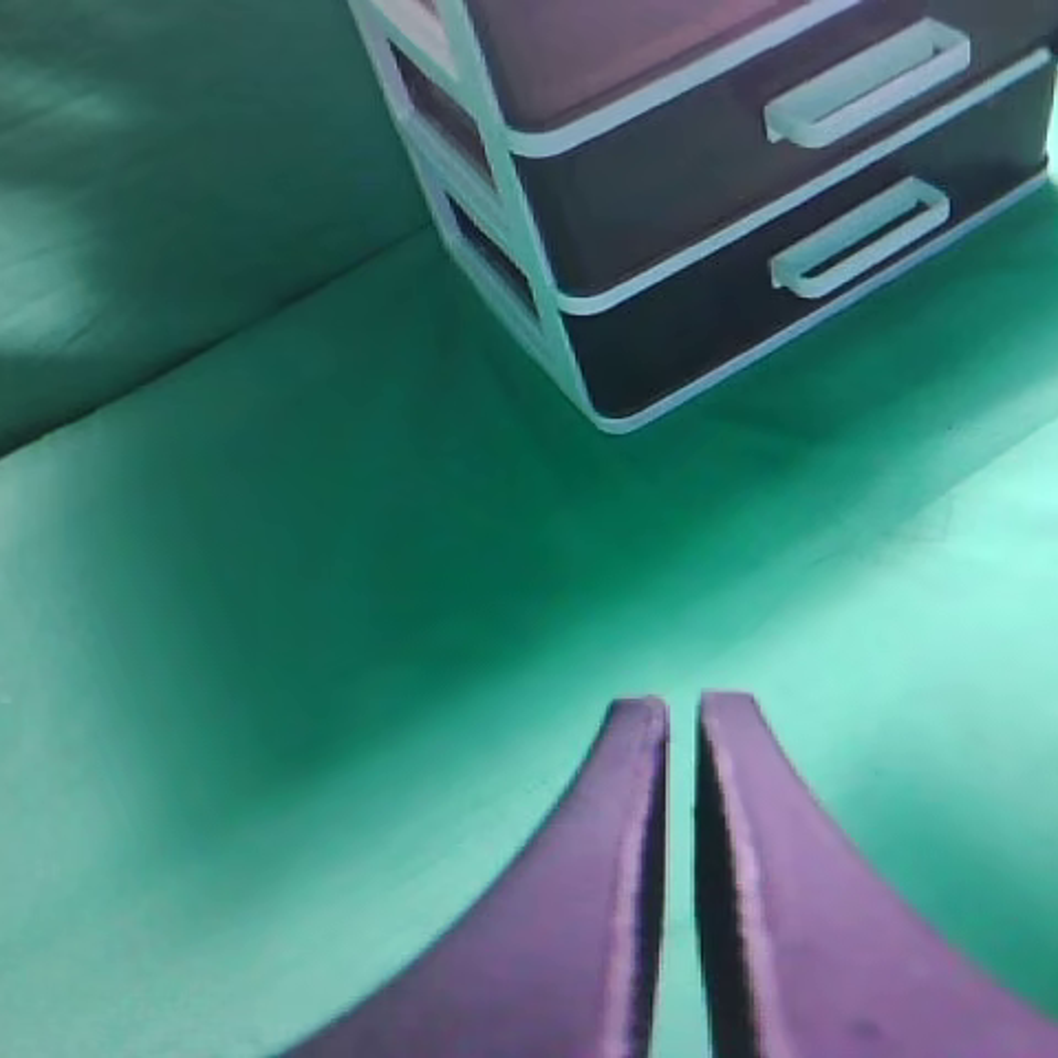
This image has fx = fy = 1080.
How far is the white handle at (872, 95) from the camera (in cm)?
50.6
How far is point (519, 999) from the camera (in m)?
0.065
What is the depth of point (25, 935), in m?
0.482
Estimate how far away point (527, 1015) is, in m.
0.063
